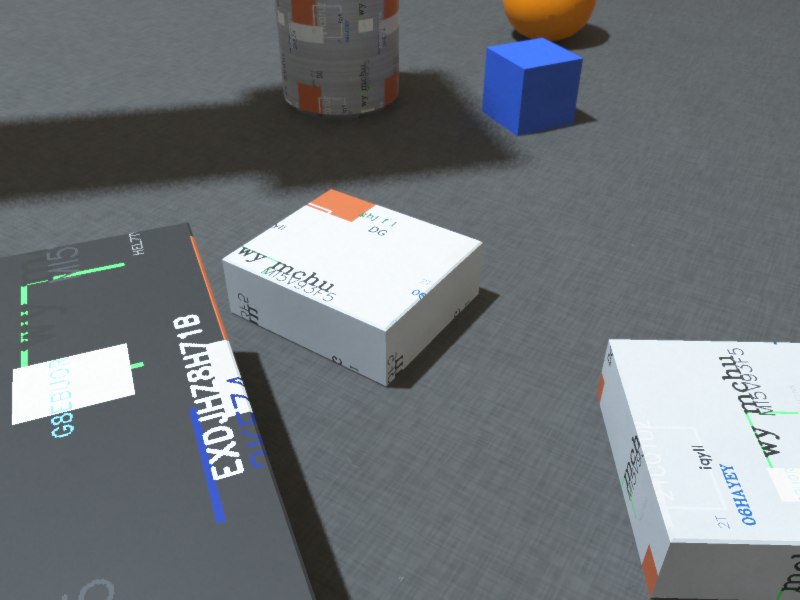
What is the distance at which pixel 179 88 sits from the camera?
0.538 metres

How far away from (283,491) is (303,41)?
0.308 m

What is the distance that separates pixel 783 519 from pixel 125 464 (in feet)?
0.583

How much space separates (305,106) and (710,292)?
280 millimetres

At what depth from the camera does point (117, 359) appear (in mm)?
212

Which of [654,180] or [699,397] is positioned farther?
[654,180]

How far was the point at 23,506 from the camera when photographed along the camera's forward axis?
0.565 ft

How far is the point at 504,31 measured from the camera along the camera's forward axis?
64.3 cm

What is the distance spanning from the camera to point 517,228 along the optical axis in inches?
15.26

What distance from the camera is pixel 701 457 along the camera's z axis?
228mm

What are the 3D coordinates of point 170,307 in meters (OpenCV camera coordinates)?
(-0.071, 0.002, 0.232)

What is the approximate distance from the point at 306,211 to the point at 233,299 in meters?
0.053

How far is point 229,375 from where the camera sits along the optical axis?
0.207 meters

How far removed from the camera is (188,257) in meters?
0.254

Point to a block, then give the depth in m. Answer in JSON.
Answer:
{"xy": [531, 85], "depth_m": 0.459}

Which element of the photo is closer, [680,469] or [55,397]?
[55,397]

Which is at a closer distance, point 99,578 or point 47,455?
point 99,578

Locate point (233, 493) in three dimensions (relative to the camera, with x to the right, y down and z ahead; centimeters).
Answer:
(-3.9, 4.5, 17.5)
